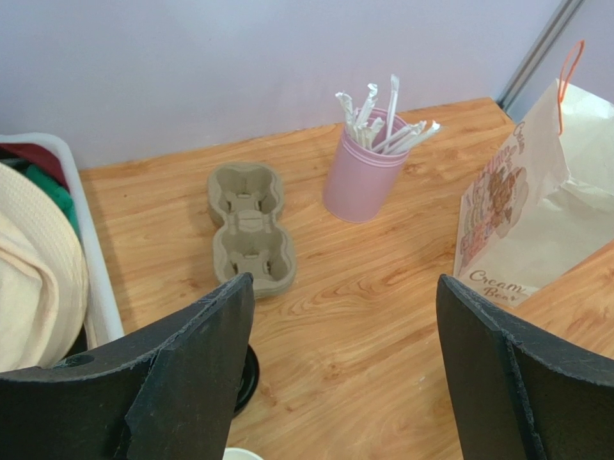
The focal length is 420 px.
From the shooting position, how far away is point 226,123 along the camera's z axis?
0.70m

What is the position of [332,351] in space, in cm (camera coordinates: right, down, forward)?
(3.5, 16.4, 55.9)

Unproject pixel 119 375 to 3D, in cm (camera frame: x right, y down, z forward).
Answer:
(-2.8, 2.2, 6.5)

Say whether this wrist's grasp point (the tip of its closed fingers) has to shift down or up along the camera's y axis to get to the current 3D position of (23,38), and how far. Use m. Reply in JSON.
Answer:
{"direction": "up", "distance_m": 0.230}

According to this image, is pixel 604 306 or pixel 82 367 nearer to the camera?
pixel 82 367

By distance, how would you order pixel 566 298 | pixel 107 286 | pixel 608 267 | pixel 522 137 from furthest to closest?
pixel 608 267, pixel 566 298, pixel 522 137, pixel 107 286

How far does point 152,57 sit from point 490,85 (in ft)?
2.54

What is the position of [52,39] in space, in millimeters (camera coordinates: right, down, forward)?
(-285, -214, 494)

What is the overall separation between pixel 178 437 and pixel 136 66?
1.879ft

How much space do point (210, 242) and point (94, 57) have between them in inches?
10.74

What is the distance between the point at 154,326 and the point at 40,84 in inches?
21.71

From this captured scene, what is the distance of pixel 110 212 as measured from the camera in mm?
624

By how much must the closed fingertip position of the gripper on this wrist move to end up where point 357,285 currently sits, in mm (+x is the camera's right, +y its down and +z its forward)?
(63, 63, 476)

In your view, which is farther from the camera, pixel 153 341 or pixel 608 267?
pixel 608 267

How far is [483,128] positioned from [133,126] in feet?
2.37

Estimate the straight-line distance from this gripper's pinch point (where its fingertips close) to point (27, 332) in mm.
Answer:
343

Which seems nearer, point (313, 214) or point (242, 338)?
point (242, 338)

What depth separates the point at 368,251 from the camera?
665mm

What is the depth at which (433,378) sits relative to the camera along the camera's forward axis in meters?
0.56

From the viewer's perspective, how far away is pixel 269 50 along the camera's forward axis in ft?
2.05

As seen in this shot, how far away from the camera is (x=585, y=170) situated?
0.57 metres

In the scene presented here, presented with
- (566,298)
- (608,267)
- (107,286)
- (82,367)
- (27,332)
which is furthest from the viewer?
(608,267)

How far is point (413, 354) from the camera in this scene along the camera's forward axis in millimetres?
574

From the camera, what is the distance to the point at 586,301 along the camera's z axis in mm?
685

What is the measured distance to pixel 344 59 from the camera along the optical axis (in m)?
0.70

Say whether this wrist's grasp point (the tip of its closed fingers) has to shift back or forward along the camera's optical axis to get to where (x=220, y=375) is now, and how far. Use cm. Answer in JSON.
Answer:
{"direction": "back", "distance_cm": 3.8}
